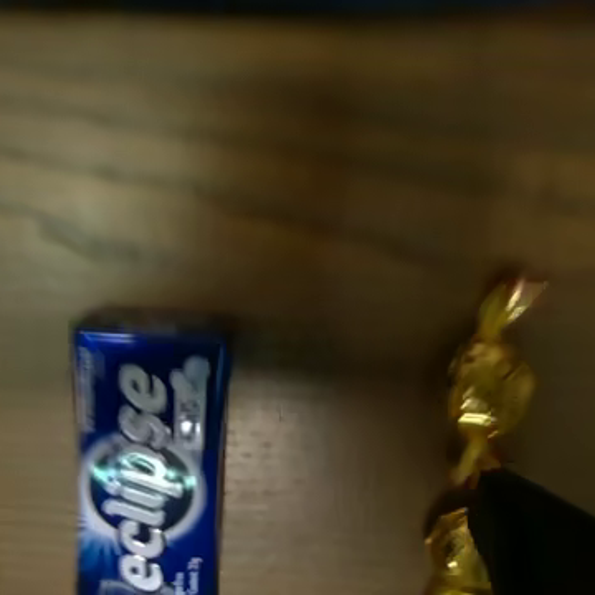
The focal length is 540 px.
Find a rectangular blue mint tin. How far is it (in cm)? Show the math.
Pixel: (151, 356)
Endpoints: (80, 452), (222, 452)
Apparent span = 222 - 80 = 142 px
Actual span ≈ 3.4 cm
Depth = focal length × actual span / apparent span = 540 × 3.4 / 142 = 12.9 cm
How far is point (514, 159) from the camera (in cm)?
13.7
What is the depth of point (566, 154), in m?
0.136
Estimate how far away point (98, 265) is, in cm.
14.6
